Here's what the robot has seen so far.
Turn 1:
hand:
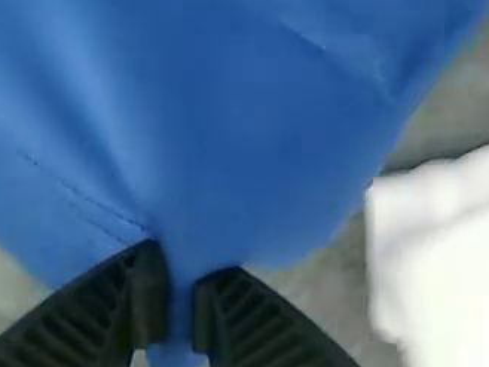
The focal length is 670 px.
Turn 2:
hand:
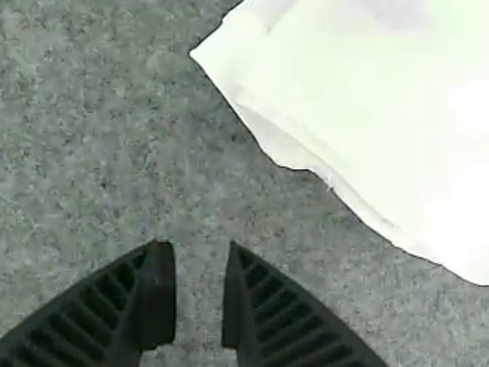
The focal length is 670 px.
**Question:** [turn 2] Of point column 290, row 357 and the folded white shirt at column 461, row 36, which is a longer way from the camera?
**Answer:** folded white shirt at column 461, row 36

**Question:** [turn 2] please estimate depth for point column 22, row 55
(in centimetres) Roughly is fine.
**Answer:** 26

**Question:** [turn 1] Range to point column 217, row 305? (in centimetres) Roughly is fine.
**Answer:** 12

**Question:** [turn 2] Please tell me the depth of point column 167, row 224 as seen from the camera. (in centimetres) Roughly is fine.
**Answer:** 28

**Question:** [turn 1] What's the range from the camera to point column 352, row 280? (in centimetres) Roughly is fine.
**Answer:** 25

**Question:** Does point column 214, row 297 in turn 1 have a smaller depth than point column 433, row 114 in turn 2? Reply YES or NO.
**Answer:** YES

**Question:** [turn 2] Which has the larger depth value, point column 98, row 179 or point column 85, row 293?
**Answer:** point column 98, row 179

